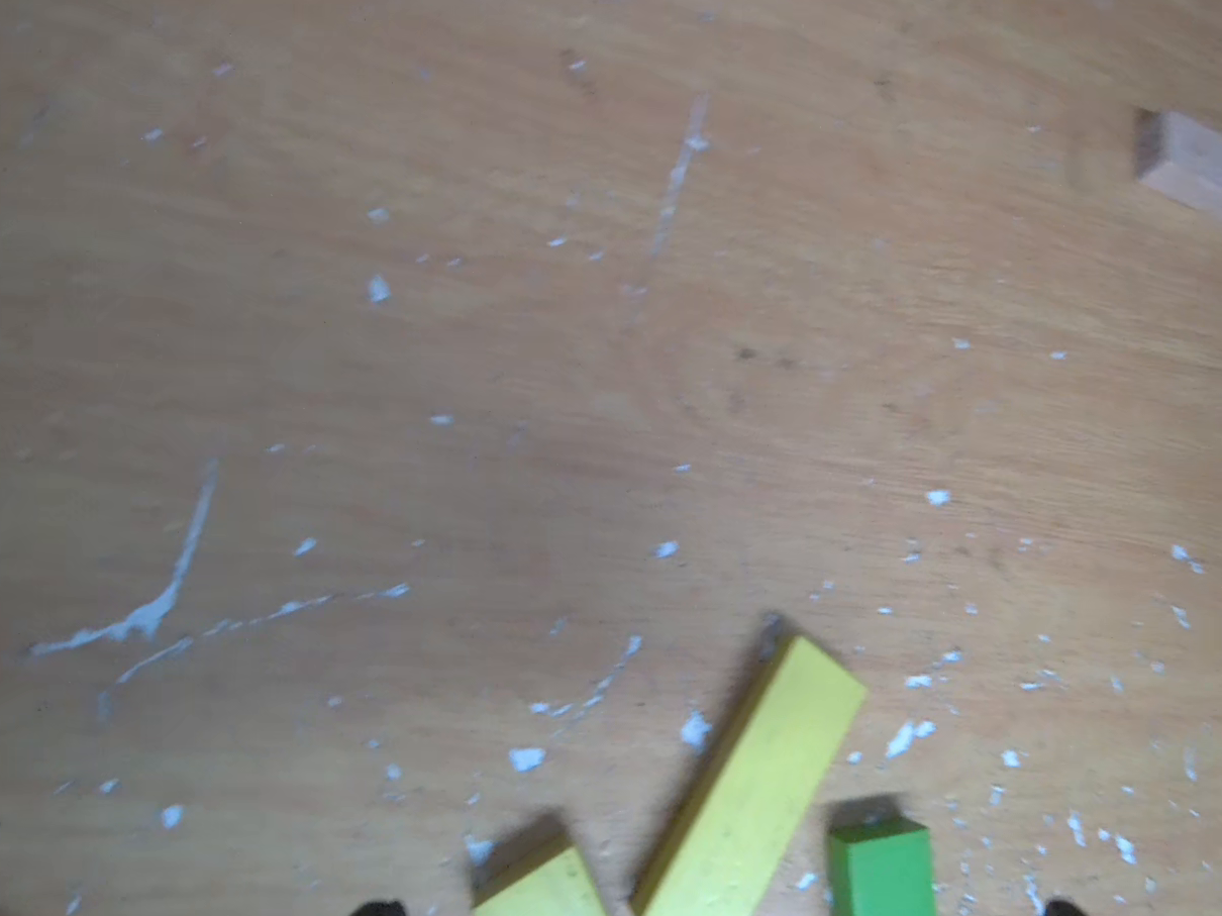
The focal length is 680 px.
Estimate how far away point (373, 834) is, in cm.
17.8
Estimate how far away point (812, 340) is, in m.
0.234
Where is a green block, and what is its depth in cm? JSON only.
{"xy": [878, 871], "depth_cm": 20.7}
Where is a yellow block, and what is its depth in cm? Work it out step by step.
Pixel: (723, 845)
Edges: (705, 777), (797, 825)
Span in pixels = √((797 - 705)² + (825 - 777)²) = 104 px
Physical span ≈ 3.1 cm
Depth = focal length × physical span / span in pixels = 680 × 3.1 / 104 = 20.3 cm
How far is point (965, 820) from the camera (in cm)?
23.6
